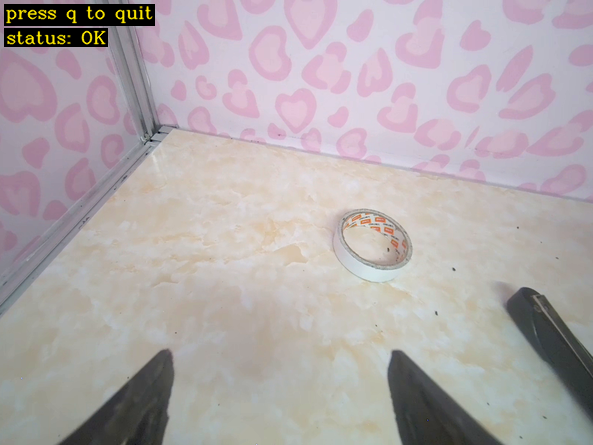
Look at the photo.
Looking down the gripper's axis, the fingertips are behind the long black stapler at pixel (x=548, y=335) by 4.2 inches.
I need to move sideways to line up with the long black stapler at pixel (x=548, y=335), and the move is 10.6 inches right.
